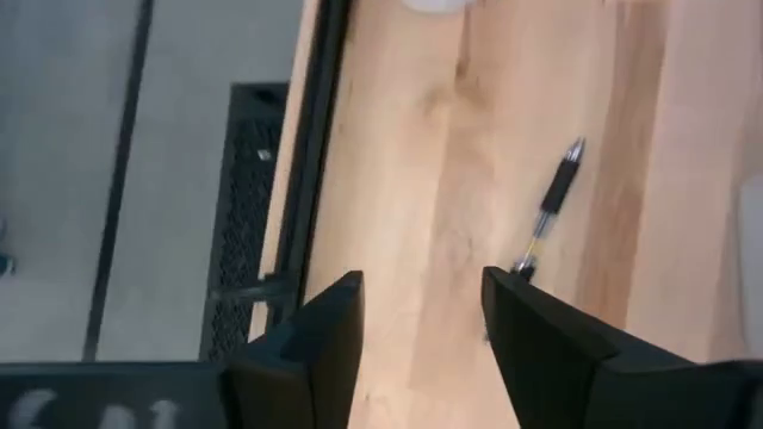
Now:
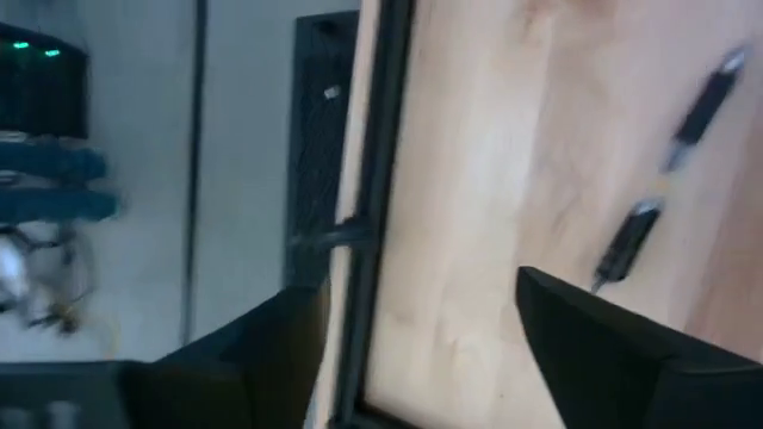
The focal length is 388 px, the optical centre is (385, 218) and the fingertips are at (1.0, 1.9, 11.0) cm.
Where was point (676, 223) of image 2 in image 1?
[546, 279]
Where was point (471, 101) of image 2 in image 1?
[382, 173]
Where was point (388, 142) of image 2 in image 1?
[309, 205]
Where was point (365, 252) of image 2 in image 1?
[284, 306]
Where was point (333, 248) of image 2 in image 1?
[253, 303]
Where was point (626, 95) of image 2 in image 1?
[505, 173]
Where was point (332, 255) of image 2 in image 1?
[252, 310]
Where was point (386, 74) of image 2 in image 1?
[309, 145]
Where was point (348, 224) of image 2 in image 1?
[269, 280]
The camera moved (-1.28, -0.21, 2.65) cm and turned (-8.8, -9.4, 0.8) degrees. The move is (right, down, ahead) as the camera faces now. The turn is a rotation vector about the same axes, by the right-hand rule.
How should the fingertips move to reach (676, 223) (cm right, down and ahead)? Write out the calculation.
Match in image 1: (546, 279)
Lens distortion: small
With the camera's turn undone = (546, 279) rotated by (8.8, 9.4, -0.8) degrees = (625, 219)
Disparity in x = 625 - 676 = -51 px
Pixels from centre = 625 - 385 = 240 px
Depth = (focal length * move right - pixels from centre * move ahead) / disparity = (388 * (-1.28) - 240 * 2.65) / (-51) = (-496.64 - 636) / (-51) = -1132.64 / (-51) = 22.2 cm
Right of the camera ≈ 16.9 cm
Down from the camera ≈ 0.3 cm
Offset = (right, down, depth) - fingertips = (16.9, 0.3, 22.2) - (1.0, 1.9, 11.0) = (15.9, -1.6, 11.2) cm
Between the fingers? no
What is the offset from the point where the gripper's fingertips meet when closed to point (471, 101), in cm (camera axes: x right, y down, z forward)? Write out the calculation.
Match in image 1: (382, 173)
Lens distortion: small
With the camera's turn undone = (382, 173) rotated by (8.8, 9.4, -0.8) degrees = (446, 110)
Disparity in x = 446 - 471 = -25 px
Pixels from centre = 446 - 385 = 61 px
Depth = (focal length * move right - pixels from centre * move ahead) / disparity = (388 * (-1.28) - 61 * 2.65) / (-25) = (-496.64 - 161.65) / (-25) = -658.29 / (-25) = 26.3 cm
Right of the camera = (x - centre x) * depth / focal length = (471 - 385) * 26.3 / 388 = 5.8 cm
Down from the camera = (y - centre y) * depth / focal length = (101 - 218) * 26.3 / 388 = -7.9 cm
Offset = (right, down, depth) - fingertips = (5.8, -7.9, 26.3) - (1.0, 1.9, 11.0) = (4.8, -9.8, 15.3) cm
Between the fingers? no
